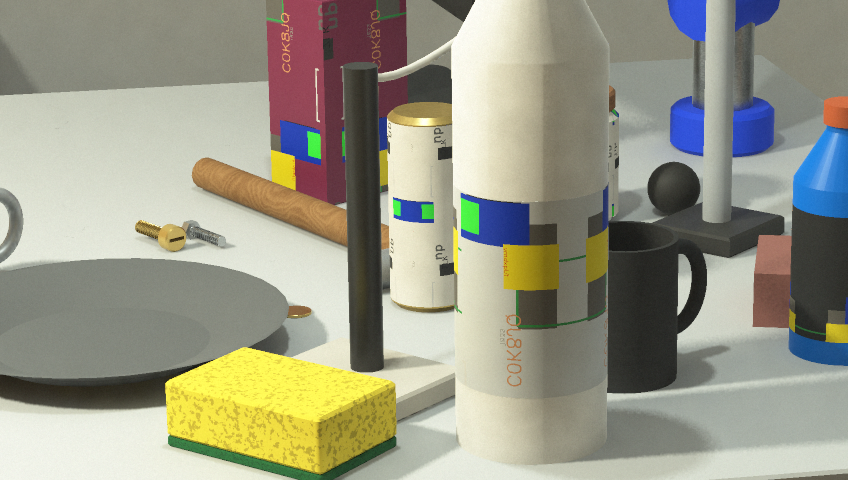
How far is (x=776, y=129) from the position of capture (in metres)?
2.164

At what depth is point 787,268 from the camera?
1.670m

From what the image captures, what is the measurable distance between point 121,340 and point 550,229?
36.8cm

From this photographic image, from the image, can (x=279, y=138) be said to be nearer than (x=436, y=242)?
No

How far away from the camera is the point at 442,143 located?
1.673 meters

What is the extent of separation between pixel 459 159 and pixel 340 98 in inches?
20.92

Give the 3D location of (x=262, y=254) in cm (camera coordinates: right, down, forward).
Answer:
(-11.7, 1.0, 184.1)

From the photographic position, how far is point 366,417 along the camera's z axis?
1.445m

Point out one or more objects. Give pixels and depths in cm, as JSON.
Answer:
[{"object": "mug", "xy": [647, 304], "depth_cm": 154.0}, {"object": "coin", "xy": [299, 311], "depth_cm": 170.9}]

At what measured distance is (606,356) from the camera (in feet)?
4.800

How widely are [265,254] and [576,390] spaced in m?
0.454

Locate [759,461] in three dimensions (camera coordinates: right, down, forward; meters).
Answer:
(0.190, 0.125, 1.446)

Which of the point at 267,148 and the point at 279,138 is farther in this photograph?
the point at 267,148

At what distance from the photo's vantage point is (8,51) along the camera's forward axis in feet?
14.690

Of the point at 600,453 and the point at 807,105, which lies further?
the point at 807,105

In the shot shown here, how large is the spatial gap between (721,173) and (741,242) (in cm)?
5.3

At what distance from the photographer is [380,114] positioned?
1975 millimetres

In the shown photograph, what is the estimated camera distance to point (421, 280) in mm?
1699
